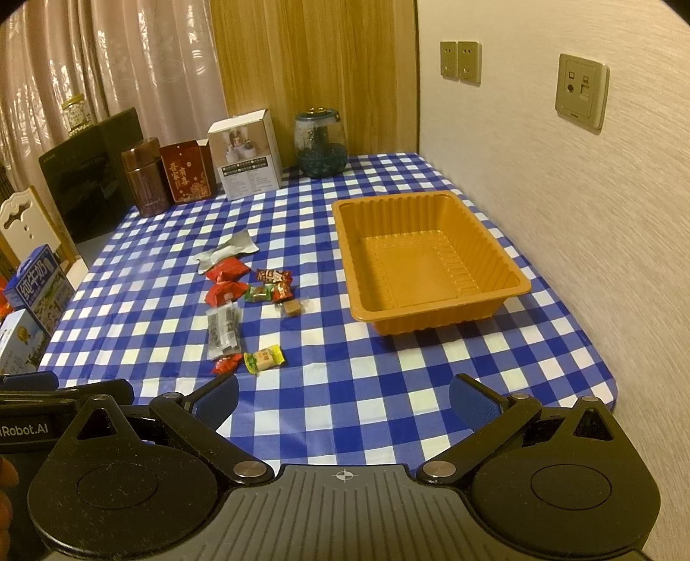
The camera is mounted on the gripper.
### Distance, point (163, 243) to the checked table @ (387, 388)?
55.5 centimeters

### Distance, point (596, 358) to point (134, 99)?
201.0 centimeters

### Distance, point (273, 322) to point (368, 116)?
64.1 centimeters

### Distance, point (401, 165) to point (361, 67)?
28.5 centimeters

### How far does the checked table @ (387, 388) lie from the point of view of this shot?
33.2 centimeters

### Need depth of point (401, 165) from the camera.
77.7 centimeters

